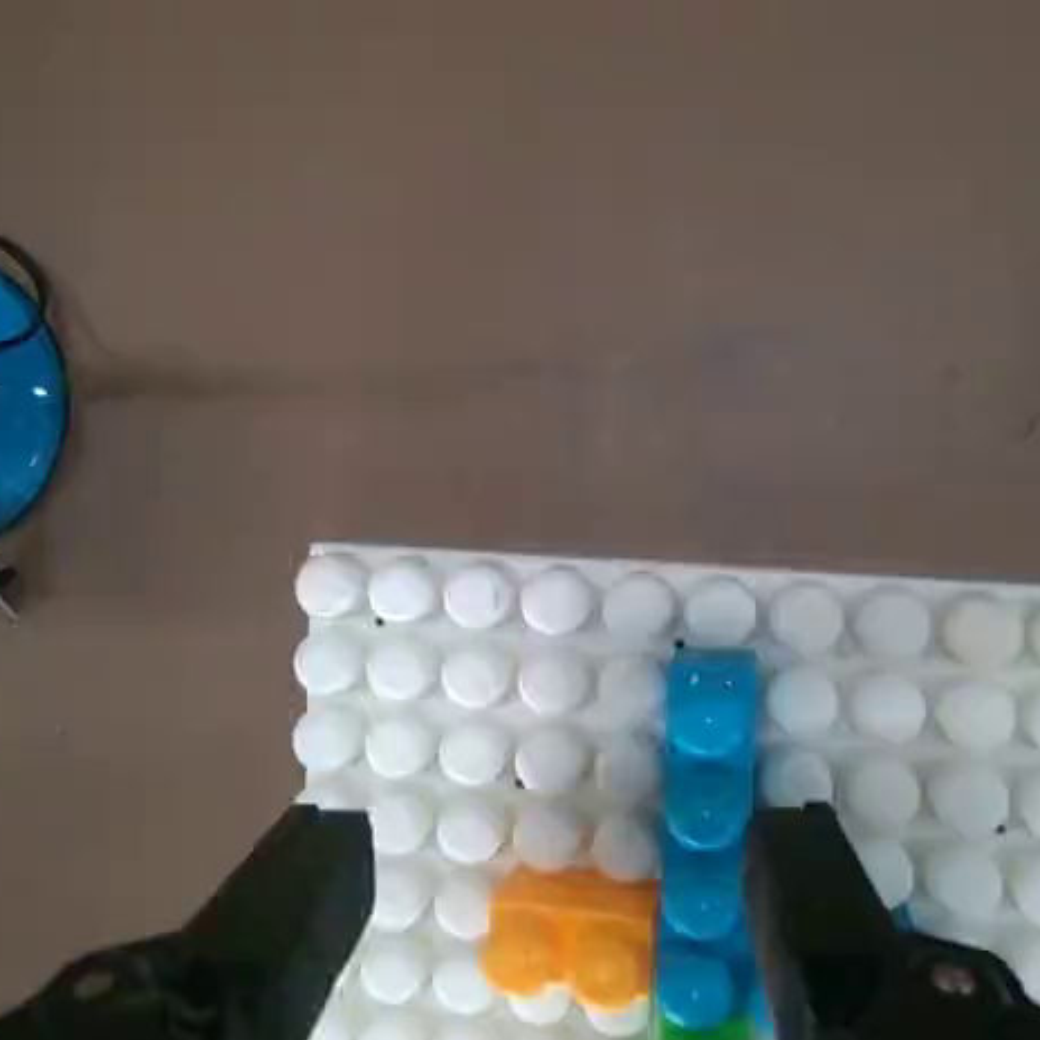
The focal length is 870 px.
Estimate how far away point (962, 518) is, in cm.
34.3
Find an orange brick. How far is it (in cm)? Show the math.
Location: (570, 929)
Opposite edges: (486, 928), (650, 951)
Size in pixels = sqrt((650 - 486)^2 + (951 - 928)^2) = 166 px
Physical size: about 6.3 cm
Depth = focal length * physical size / size in pixels = 870 * 6.3 / 166 = 33.0 cm
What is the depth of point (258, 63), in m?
0.379
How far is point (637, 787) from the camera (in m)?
0.334
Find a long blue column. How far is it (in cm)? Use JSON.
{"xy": [707, 785], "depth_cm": 29.7}
